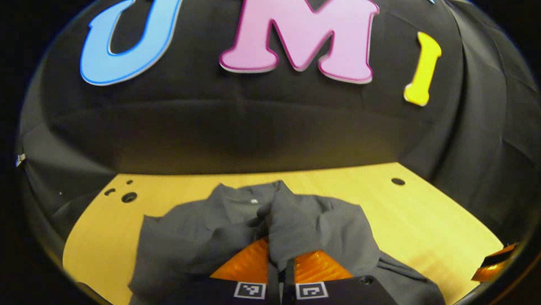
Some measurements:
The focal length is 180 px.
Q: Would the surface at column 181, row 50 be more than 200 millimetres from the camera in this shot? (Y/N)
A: Y
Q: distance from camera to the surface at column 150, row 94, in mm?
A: 320 millimetres
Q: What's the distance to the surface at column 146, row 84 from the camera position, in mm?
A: 302 millimetres
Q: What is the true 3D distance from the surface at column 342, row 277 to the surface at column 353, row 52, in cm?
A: 45 centimetres
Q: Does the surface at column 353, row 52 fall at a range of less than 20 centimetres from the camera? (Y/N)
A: N
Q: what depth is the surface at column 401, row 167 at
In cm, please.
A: 57 centimetres
